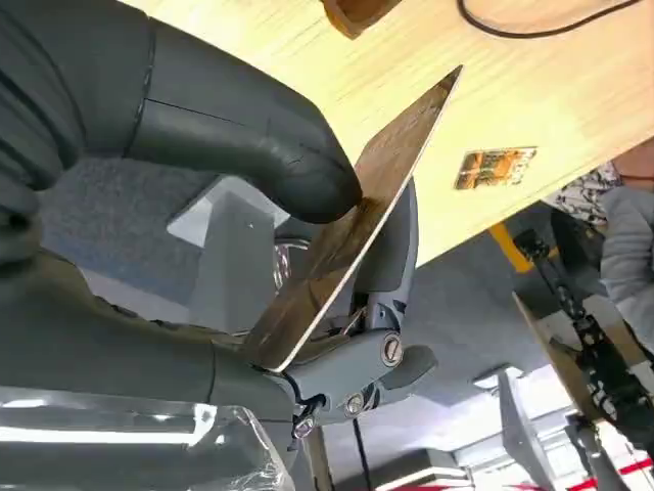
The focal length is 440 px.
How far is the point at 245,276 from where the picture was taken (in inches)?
48.83

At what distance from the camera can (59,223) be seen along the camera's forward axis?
1.388 meters

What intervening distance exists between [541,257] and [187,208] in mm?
1433

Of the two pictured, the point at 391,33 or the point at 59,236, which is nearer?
the point at 391,33

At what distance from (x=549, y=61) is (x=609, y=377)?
1663 millimetres

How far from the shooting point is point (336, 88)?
0.365 m

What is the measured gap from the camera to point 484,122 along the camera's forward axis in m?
0.422

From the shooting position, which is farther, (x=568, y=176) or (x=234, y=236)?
(x=234, y=236)

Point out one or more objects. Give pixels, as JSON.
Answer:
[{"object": "card", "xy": [361, 215]}]

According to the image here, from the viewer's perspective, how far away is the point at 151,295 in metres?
1.750

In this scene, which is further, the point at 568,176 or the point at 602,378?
the point at 602,378

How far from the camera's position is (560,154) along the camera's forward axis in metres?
0.482

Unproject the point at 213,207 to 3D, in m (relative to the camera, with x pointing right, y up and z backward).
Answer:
(-0.355, 0.119, -1.397)

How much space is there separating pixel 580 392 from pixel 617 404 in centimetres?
29.8

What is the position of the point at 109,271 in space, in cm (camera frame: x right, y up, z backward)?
(-77.1, -9.3, -159.8)

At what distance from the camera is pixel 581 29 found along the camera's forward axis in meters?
0.371

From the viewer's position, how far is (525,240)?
190.1 centimetres

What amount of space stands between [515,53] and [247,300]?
96.1 cm
